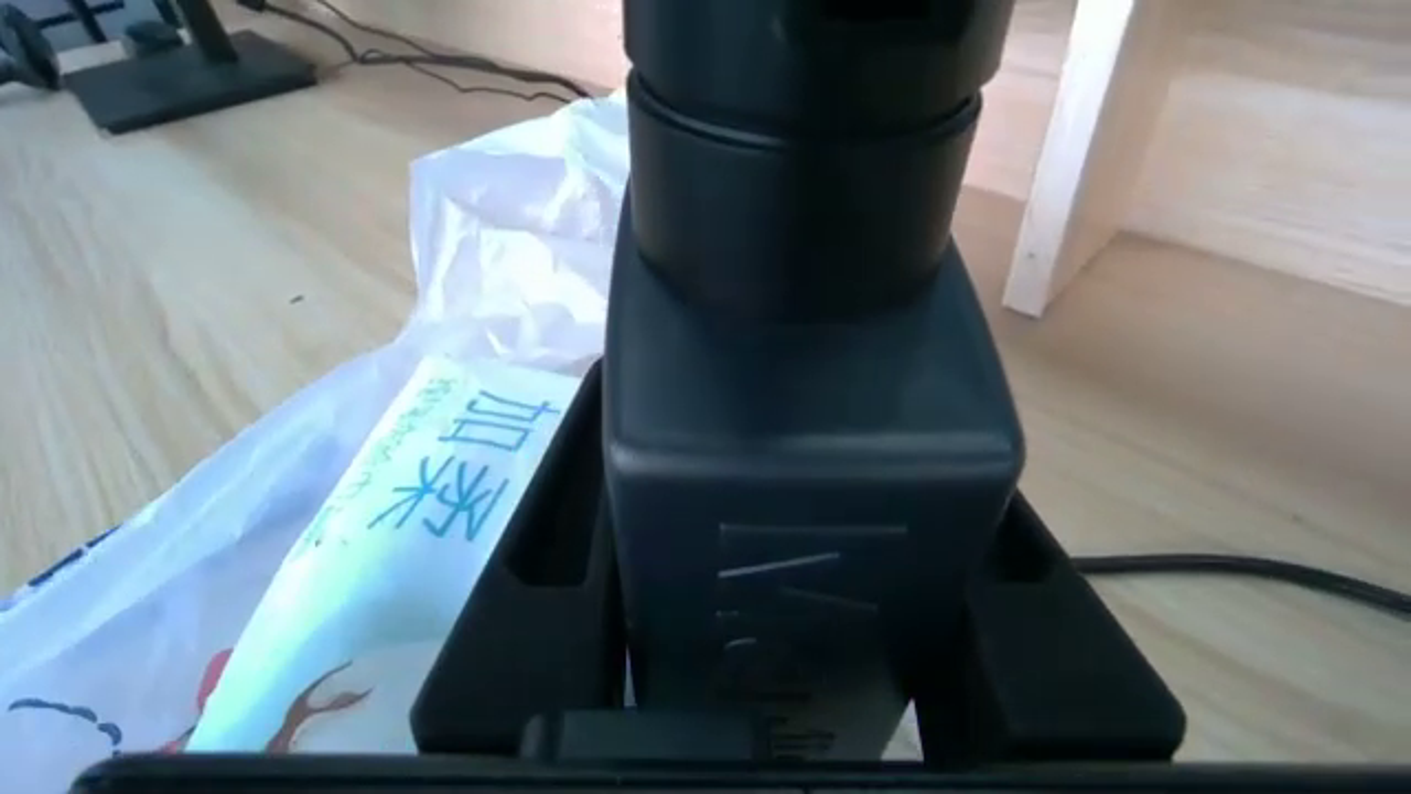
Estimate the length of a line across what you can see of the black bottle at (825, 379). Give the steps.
True span ≈ 3.8 cm
Edges: (605, 379), (1004, 379)
Span in the image = 1004 − 605 = 399 px
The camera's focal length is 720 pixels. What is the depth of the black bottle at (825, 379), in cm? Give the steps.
Depth = focal length × true span / span in the image = 720 × 3.8 / 399 = 6.9 cm
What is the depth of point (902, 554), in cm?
6.8
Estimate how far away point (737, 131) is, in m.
0.060
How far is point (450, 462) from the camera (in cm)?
15.4
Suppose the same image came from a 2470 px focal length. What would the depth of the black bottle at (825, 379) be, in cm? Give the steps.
Depth = focal length × true span / span in the image = 2470 × 3.8 / 399 = 23.5 cm
